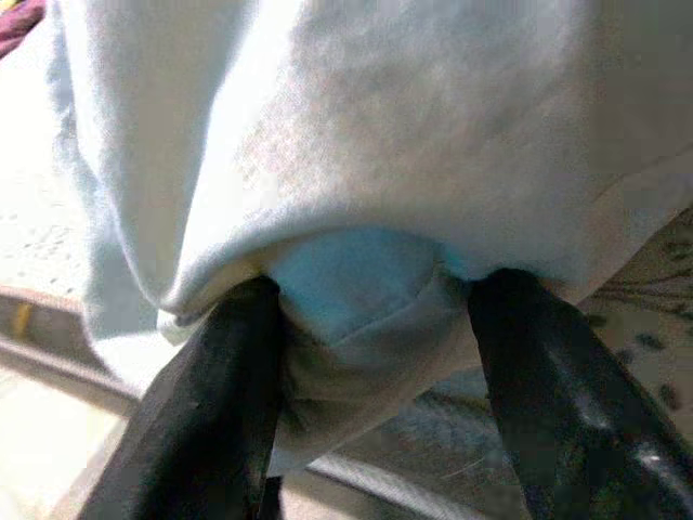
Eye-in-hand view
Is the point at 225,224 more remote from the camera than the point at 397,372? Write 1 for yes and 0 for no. 0
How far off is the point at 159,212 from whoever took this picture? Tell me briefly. The point at 159,212 sits about 77 millimetres away.
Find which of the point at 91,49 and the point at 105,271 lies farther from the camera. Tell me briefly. The point at 105,271 sits farther back.
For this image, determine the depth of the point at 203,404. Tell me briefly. 60 millimetres, roughly.
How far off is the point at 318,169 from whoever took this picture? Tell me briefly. Maybe 66 millimetres.
